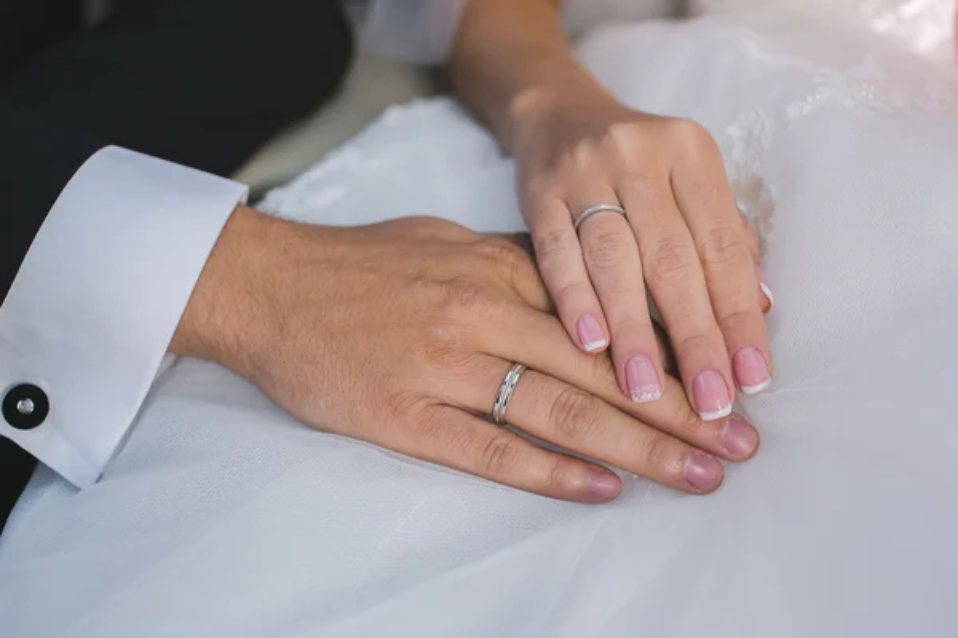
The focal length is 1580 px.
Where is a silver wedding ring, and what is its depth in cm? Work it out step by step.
Location: (506, 393)
Endpoints: (495, 421), (518, 364)
Size in pixels = √((518 − 495)² + (421 − 364)²) = 61 px
Physical size ≈ 2.1 cm
Depth = focal length × physical size ÷ size in pixels = 1580 × 2.1 ÷ 61 = 54.4 cm
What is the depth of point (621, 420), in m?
0.523
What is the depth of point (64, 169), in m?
0.562
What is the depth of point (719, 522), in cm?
49.0
